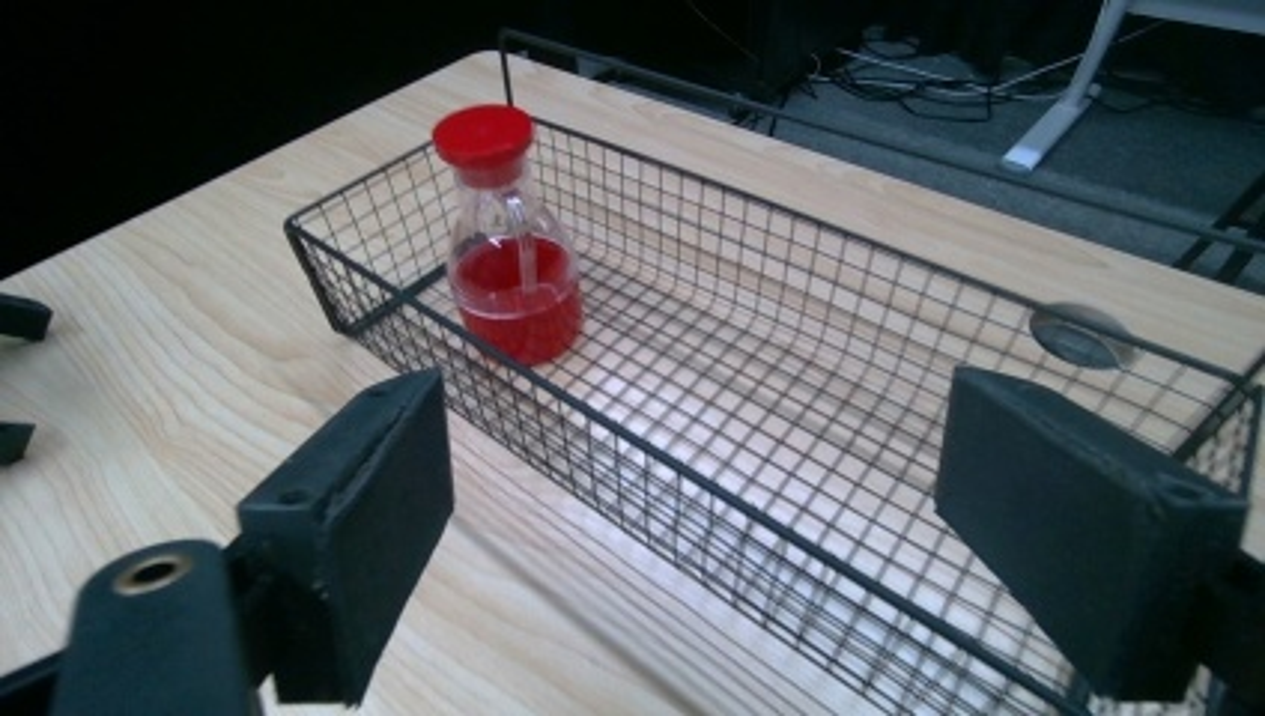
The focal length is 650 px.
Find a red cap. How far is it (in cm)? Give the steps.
Position in the image: (481, 135)
Opposite edges: (437, 146), (529, 146)
Size in pixels = 529 - 437 = 92 px
Physical size: about 3.8 cm
Distance = focal length * physical size / size in pixels = 650 * 3.8 / 92 = 26.8 cm
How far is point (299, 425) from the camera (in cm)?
32.4
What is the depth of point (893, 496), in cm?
28.0
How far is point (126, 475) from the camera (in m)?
0.307
